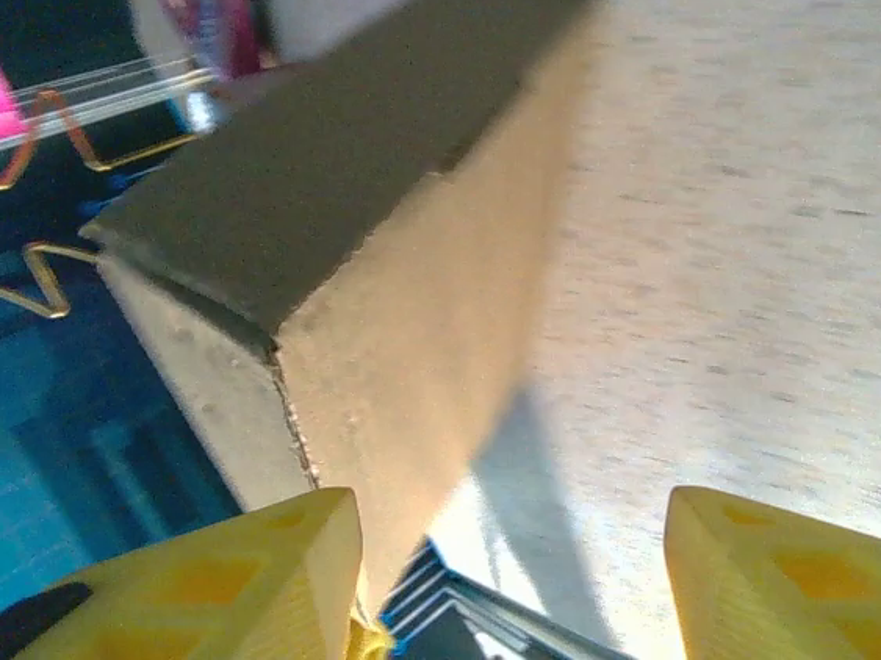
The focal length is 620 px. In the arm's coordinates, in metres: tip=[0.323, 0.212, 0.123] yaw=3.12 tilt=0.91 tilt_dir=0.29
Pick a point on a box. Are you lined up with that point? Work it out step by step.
Box: pixel (324, 276)
Where the gripper would land if lowered straight down: (871, 237)
Error right in the image ~ -0.053 m
Error up in the image ~ 0.016 m, after correcting for the viewing angle (in raw pixels, the point is below the landing spot)
Image right, in the arm's axes = (cos(yaw), sin(yaw)) = (cos(3.12), sin(3.12)) = (-1.000, 0.022)
Image up, in the arm's axes = (-sin(yaw), cos(yaw)) = (-0.022, -1.000)
Move = error right * image right + error up * image up = -0.053 * (-1.000, 0.022) + 0.016 * (-0.022, -1.000) = (0.053, -0.017) m
Target = tip + move = (0.323, 0.212) + (0.053, -0.017) = (0.376, 0.195) m
Distance to move = sqrt(0.053**2 + (-0.017)**2) = 0.056 m
Lined up (within 0.02 m)? 0.056 >= 0.02, so no
